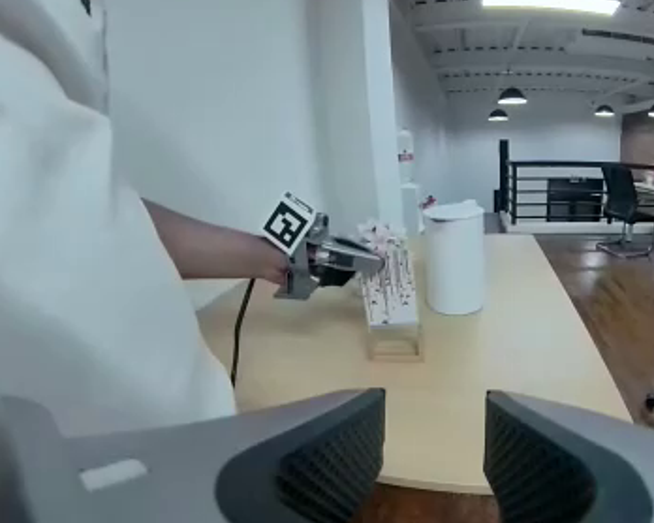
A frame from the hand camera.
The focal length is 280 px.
(1) Is the card at (389,277) or is the point at (587,147) the farther one from the camera?
Solution: The point at (587,147)
(2) From where the camera is, is the point at (510,46) the more distant one compared to the point at (404,343)? True or false?
Solution: True
(3) How far away from the viewer does the point at (254,130) sit?
Solution: 106 centimetres
